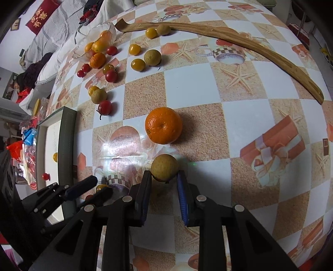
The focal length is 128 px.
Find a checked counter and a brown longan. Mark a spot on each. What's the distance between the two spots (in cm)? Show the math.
Checked counter: pixel (208, 88), depth ≈ 14.0 cm
Brown longan: pixel (165, 168), depth ≈ 11.1 cm
Difference in the image plane ≈ 10.5 cm
Depth difference = 14.0 - 11.1 = 2.9 cm
Straight-line distance = √(difference in the image plane² + depth difference²) = √(10.5² + 2.9²) = 10.9 cm
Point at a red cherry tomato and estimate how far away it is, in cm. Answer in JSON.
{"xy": [105, 107], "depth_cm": 17.0}
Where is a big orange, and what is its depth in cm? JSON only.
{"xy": [163, 125], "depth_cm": 12.0}
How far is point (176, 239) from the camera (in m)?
0.127
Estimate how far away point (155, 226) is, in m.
0.139
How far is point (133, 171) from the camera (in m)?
0.159
